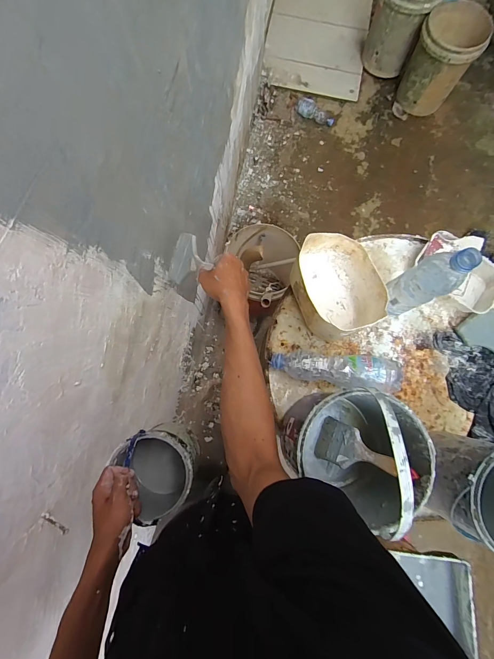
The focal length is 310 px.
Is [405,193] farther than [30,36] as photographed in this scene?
Yes

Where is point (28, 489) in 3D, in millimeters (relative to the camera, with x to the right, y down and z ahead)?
(-274, 201, 390)

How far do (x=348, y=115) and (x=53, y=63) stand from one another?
2108 mm

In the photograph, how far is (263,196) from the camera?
1768mm

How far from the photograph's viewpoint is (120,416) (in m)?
0.654

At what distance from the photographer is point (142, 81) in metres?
0.485

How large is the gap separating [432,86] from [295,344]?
204.8 centimetres

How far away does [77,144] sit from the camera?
0.358m

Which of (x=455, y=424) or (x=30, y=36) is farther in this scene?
(x=455, y=424)

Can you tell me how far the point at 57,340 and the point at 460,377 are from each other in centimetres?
72.4

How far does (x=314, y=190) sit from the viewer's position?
1.808 meters

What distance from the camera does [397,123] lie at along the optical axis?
75.69 inches

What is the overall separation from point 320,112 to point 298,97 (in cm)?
17.9

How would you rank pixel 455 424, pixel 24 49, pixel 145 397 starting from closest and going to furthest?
pixel 24 49 → pixel 455 424 → pixel 145 397

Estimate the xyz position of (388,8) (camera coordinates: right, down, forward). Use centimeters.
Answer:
(74.6, -169.7, 164.5)

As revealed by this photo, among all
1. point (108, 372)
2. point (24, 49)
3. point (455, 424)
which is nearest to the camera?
point (24, 49)

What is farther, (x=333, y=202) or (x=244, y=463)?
(x=333, y=202)

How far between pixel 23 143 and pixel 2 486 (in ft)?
1.158

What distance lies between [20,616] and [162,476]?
0.299m

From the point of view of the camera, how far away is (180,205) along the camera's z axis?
2.557 feet

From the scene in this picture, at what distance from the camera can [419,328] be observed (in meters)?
0.654

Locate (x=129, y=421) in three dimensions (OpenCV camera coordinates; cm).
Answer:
(-26.4, 20.7, 70.3)

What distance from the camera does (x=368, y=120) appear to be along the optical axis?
75.63 inches
